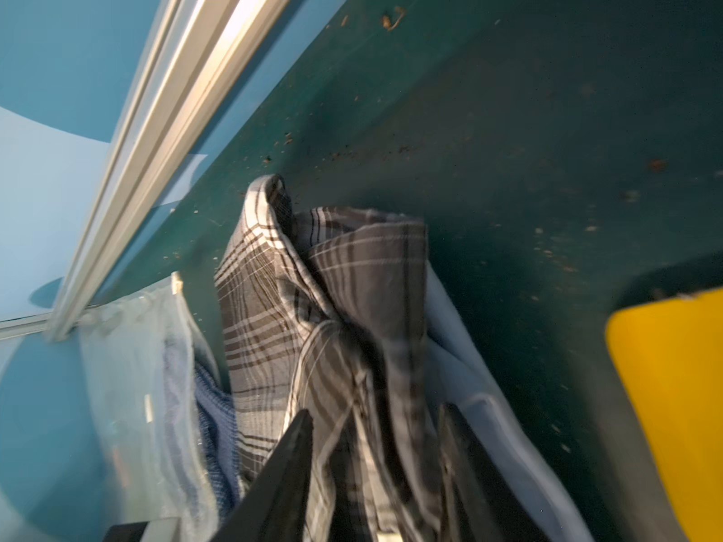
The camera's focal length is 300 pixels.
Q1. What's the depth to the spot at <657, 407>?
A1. 0.106 meters

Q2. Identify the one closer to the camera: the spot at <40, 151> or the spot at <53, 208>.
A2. the spot at <40, 151>

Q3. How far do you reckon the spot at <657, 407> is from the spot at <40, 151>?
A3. 0.423 meters

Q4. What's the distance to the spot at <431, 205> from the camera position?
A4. 0.161 meters

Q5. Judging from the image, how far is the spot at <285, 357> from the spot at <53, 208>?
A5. 0.353 meters

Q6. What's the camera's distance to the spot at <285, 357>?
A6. 0.188 meters

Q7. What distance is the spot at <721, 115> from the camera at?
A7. 0.095 meters

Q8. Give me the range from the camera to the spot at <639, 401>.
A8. 0.110 meters

